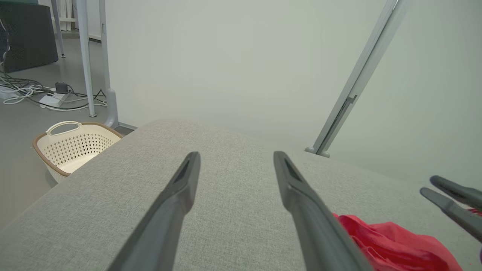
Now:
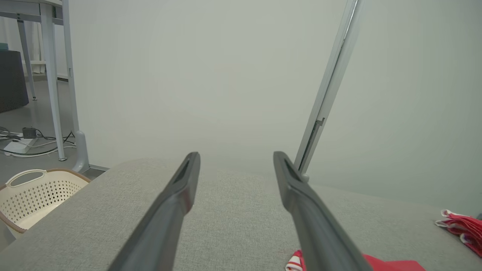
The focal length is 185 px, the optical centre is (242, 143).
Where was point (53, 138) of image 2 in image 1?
[84, 95]
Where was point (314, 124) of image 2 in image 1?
[344, 102]
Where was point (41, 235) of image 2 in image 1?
[93, 172]
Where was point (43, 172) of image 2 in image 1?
[79, 124]
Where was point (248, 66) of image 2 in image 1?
[283, 32]
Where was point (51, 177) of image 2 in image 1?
[85, 130]
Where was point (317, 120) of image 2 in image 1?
[348, 97]
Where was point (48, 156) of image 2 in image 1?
[80, 111]
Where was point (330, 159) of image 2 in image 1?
[355, 139]
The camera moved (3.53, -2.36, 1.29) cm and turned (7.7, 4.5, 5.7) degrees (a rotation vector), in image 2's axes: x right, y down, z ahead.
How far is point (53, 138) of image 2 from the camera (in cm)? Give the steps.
Same point in image 1: (84, 95)
Lens distortion: too large to triangulate
Depth ~ 119.3 cm
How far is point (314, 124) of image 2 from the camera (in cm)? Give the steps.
Same point in image 1: (344, 102)
Lens distortion: small
With the camera's turn undone = (344, 102) rotated by (-7.7, -4.5, -5.7) degrees = (321, 120)
Parallax in x = 321 - 314 = 7 px, too small to triangulate
Depth ~ 77.0 cm
